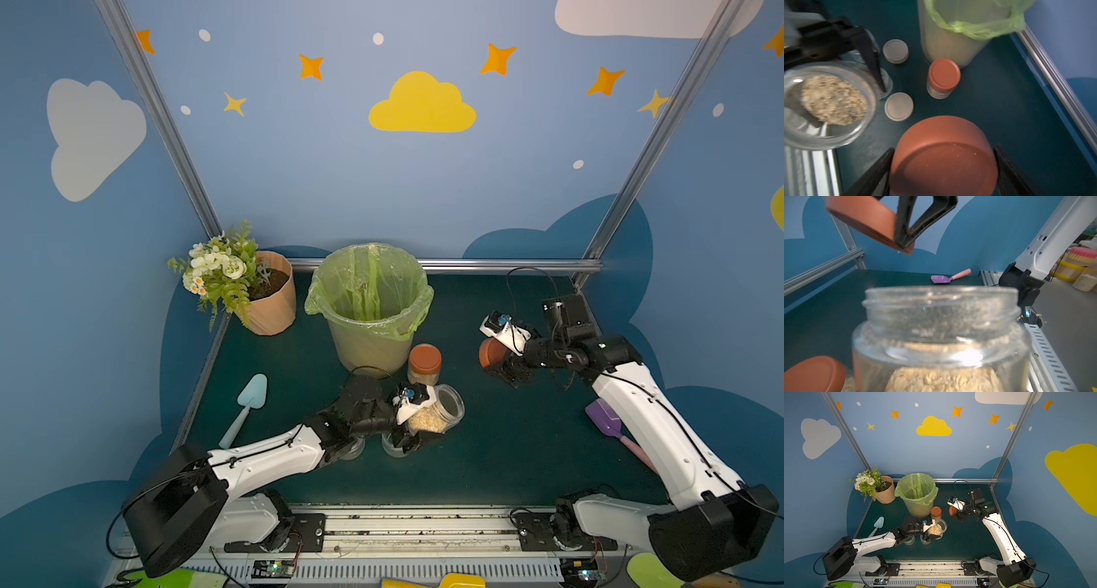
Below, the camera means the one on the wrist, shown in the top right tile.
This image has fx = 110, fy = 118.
Input: At what distance from the camera does the rust-orange lid at [943, 163] appear in meters? Answer in JSON.
Output: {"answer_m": 0.072}
